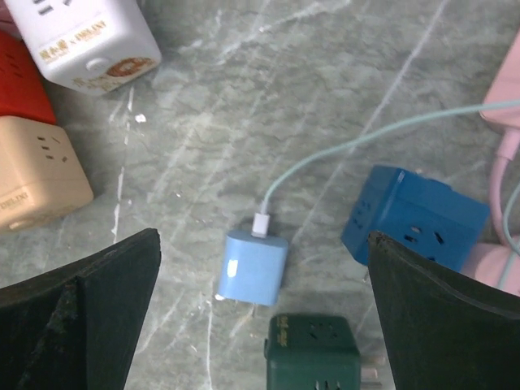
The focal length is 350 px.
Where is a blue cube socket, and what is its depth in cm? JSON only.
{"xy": [411, 207], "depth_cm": 19.5}
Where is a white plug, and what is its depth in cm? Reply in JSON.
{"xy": [88, 38], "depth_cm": 18.7}
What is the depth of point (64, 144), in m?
0.23
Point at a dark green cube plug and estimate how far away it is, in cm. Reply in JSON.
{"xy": [310, 347], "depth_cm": 21.7}
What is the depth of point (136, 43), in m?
0.20
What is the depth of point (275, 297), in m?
0.24
